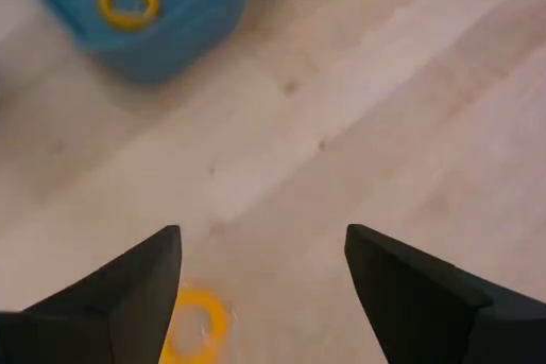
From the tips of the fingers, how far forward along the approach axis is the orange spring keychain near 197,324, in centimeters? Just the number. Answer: 8.7
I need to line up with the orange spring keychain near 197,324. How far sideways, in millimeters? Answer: left: 31
